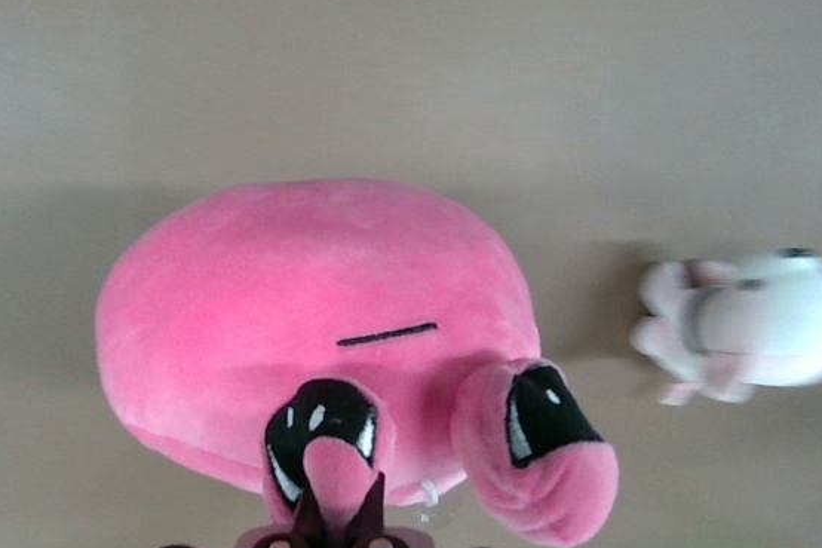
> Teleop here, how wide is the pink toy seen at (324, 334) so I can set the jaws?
~14.6 cm.
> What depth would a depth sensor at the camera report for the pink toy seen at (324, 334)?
~18.7 cm.
